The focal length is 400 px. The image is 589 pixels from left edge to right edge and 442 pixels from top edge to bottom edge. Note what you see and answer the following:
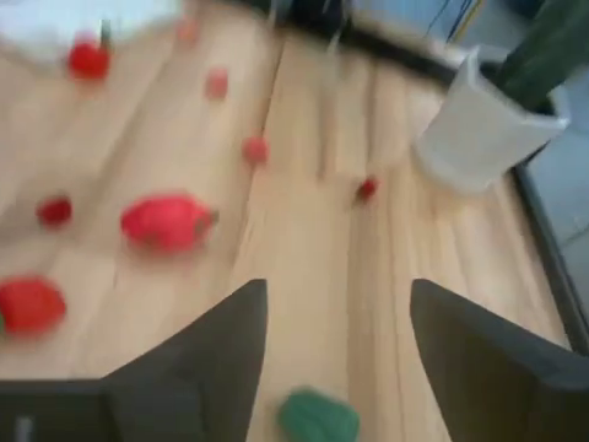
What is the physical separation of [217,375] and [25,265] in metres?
0.305

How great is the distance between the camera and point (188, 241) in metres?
0.326

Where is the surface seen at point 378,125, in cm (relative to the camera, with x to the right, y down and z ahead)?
(12.2, -13.7, 57.1)

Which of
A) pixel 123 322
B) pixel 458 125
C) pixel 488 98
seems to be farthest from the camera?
pixel 458 125

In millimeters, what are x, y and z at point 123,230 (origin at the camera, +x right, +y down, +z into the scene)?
(-135, 7, 318)

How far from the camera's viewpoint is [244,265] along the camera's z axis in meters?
0.363

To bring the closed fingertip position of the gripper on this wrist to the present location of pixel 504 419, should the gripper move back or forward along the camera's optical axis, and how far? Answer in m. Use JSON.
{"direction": "back", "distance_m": 0.044}

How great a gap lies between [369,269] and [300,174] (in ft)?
0.440

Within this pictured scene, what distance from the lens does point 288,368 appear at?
12.56 inches

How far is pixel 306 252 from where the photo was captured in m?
0.394

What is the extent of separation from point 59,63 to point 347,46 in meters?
0.449

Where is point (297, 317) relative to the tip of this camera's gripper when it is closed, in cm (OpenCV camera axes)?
(-1.1, 6.5, 24.0)

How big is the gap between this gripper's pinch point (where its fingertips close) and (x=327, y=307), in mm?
263

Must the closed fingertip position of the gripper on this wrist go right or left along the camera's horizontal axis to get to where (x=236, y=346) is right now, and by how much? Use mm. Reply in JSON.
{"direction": "left", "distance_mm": 25}

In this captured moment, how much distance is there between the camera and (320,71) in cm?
60.7

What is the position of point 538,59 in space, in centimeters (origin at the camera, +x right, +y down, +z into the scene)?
(26.3, -17.4, 41.8)

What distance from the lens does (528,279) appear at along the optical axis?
1.570 ft

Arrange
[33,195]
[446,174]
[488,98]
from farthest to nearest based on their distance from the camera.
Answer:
[446,174]
[488,98]
[33,195]

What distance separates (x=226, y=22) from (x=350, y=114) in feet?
0.778

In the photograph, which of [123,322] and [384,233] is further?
[384,233]

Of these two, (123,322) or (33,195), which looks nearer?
(123,322)

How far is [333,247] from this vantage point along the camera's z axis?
40.9 cm

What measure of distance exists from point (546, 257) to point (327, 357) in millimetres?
350

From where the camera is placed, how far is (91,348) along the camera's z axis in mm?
283

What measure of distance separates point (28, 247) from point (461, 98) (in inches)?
18.14

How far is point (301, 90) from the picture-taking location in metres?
0.560

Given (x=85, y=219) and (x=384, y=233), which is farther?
(x=384, y=233)
